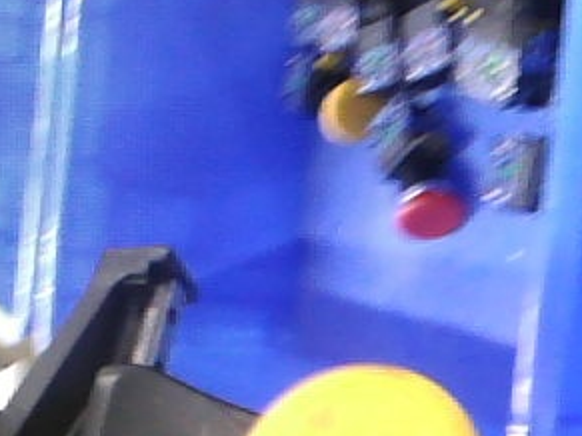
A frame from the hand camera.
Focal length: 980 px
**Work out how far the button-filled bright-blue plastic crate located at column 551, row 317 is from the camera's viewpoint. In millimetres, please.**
242 mm or so.

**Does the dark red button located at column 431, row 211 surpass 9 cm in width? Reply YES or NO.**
NO

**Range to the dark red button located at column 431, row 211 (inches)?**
That's 19.8 in.

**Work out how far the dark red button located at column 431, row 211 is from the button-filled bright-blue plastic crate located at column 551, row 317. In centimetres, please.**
About 26.7 cm.

